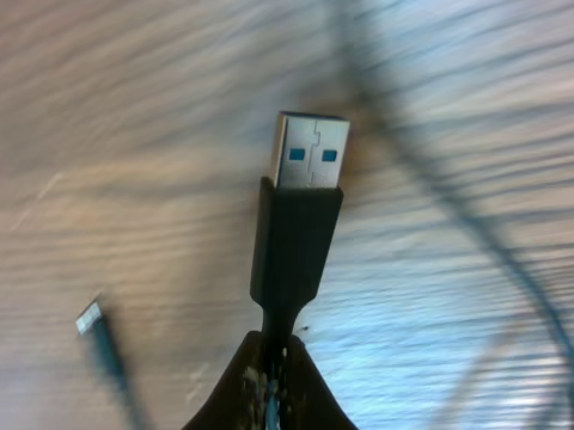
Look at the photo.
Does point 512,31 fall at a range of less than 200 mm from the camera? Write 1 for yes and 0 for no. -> 1
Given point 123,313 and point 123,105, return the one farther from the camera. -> Point 123,313.
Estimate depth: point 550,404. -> 131 mm.
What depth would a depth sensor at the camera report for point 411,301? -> 128 mm.
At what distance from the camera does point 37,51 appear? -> 123 mm.
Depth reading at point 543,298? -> 122 mm.
